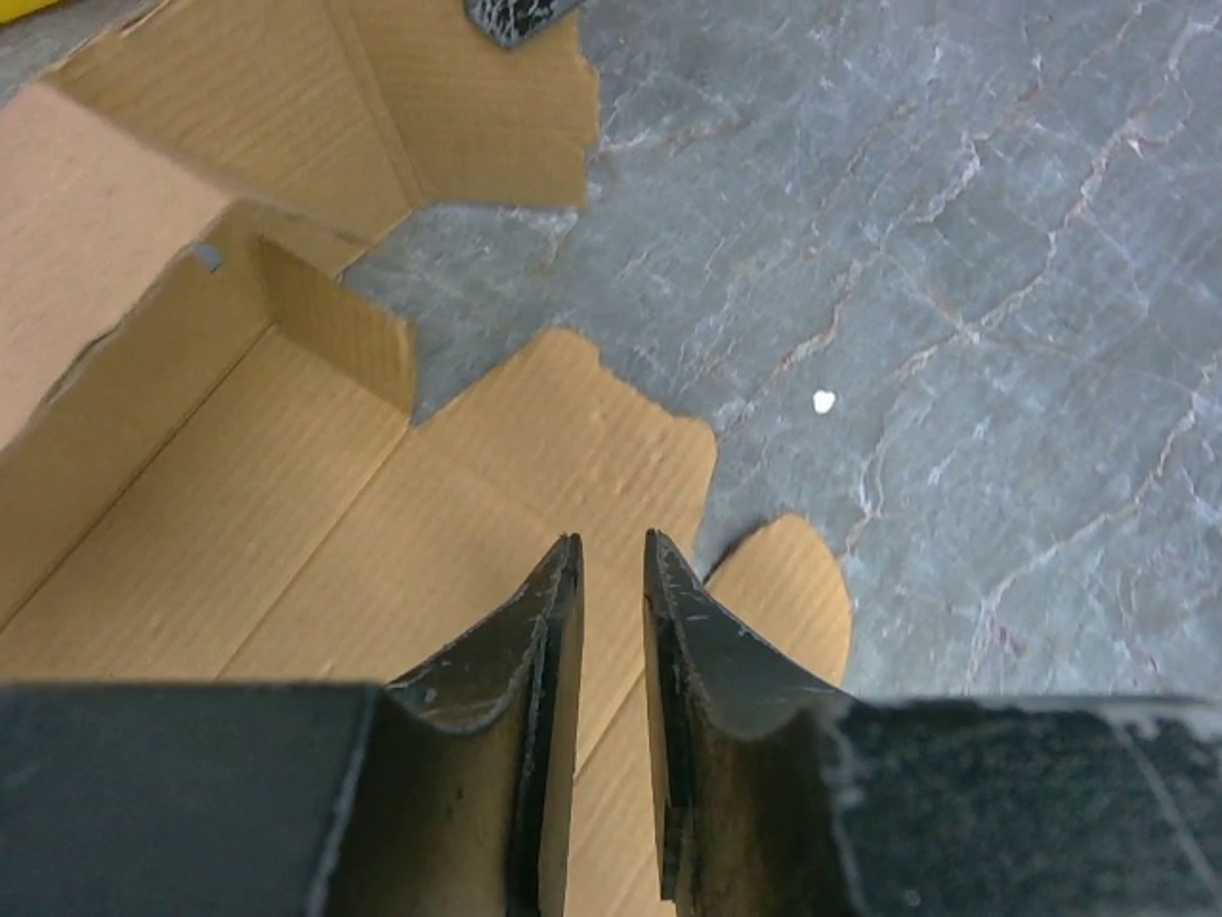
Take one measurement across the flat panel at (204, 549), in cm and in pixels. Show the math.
Real size ≈ 4.9 cm
Opposite edges: (132, 485), (269, 607)
Apparent size = √((269 - 132)² + (607 - 485)²) = 183 px
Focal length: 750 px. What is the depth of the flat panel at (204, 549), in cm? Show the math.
Depth = focal length × real size / apparent size = 750 × 4.9 / 183 = 20.1 cm
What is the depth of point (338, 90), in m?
0.17
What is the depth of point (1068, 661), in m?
0.22
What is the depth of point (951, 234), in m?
0.24
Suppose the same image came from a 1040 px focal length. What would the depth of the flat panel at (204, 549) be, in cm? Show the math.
Depth = focal length × real size / apparent size = 1040 × 4.9 / 183 = 27.8 cm
